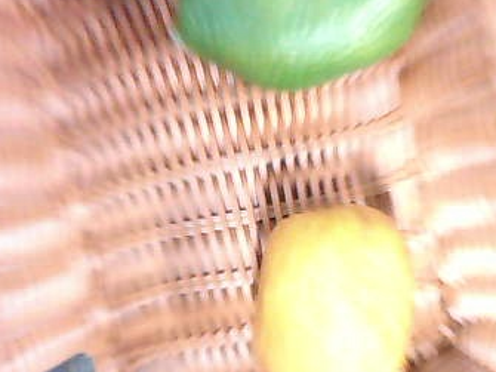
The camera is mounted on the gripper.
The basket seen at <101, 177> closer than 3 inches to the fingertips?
No

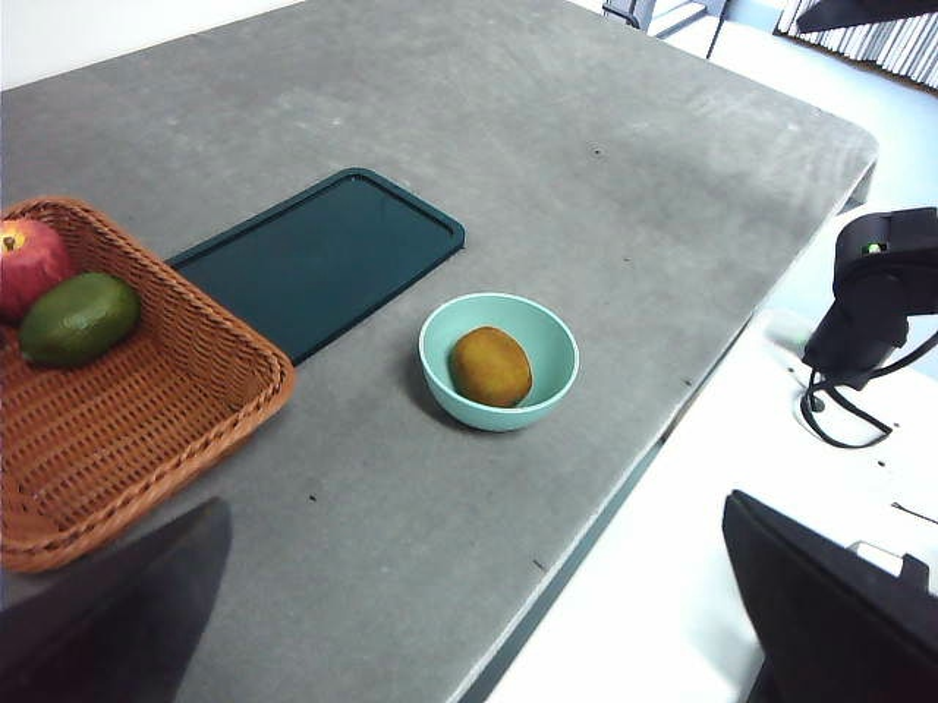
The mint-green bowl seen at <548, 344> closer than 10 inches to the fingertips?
No

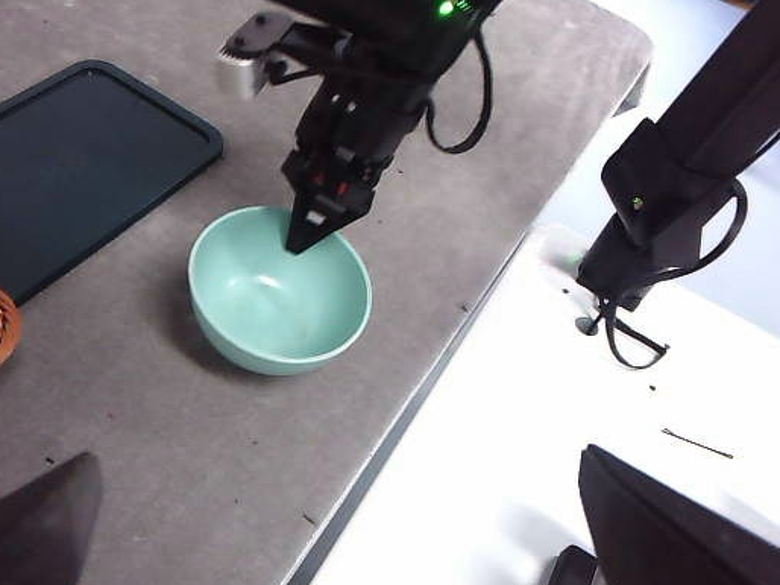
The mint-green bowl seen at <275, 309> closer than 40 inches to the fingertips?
Yes

